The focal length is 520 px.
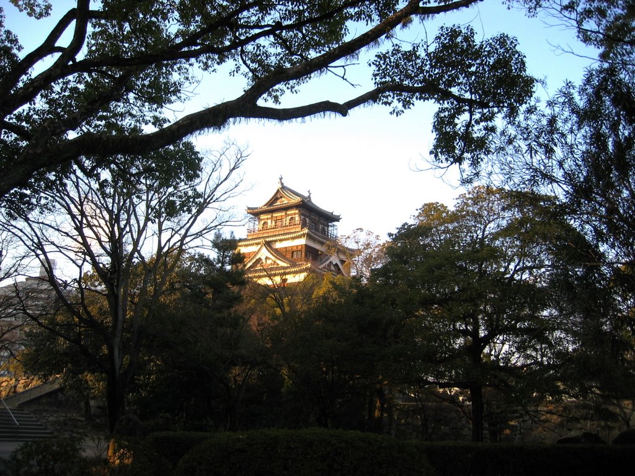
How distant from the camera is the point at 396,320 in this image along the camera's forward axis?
11.3m

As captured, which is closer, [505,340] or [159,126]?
[159,126]

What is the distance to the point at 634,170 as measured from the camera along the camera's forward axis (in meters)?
6.45

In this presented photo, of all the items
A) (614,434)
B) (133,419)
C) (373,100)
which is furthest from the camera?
(614,434)

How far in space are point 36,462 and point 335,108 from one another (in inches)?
207

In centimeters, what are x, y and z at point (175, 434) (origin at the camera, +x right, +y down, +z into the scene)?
(-201, 278, 739)

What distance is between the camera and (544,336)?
9.77 m

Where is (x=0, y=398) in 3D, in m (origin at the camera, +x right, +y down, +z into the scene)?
(-10.45, 5.31, 17.30)

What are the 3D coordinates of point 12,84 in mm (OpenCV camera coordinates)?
(-2698, -1356, 4629)

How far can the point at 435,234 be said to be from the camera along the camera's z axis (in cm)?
1288

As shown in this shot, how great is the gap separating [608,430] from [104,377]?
13.7 m

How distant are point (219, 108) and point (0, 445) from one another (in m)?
12.2

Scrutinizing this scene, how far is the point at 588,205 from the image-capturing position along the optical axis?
6688mm

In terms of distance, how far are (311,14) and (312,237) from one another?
31073mm

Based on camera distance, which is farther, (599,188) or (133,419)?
(133,419)

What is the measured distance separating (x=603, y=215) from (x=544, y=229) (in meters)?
2.98

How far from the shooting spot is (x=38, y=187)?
25.9ft

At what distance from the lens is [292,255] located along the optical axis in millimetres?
36875

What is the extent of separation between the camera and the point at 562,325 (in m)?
8.89

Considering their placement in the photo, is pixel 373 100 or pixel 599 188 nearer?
pixel 373 100

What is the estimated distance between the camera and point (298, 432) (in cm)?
557

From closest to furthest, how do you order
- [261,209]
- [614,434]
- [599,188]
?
[599,188] < [614,434] < [261,209]

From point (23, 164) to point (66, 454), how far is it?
12.4 feet
